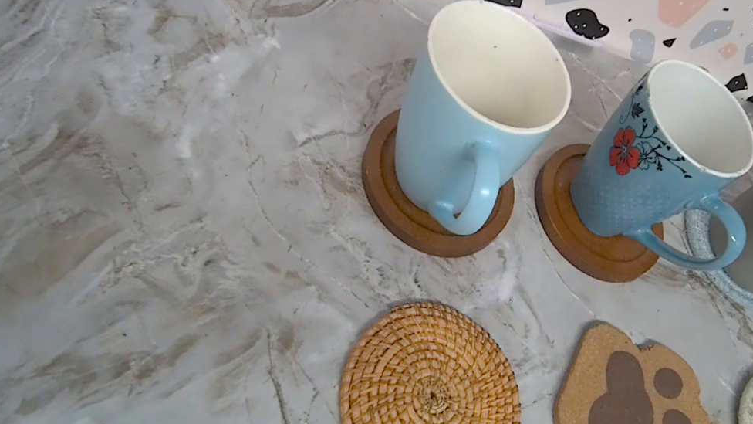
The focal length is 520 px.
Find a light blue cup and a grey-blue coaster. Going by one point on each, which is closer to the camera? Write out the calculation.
Light blue cup: pixel (490, 81), depth ≈ 31.1 cm
Grey-blue coaster: pixel (732, 287), depth ≈ 42.0 cm
Depths: 31.1 < 42.0
Closer to the camera: light blue cup
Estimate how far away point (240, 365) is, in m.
0.269
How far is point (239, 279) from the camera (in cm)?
28.7
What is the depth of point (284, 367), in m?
0.277
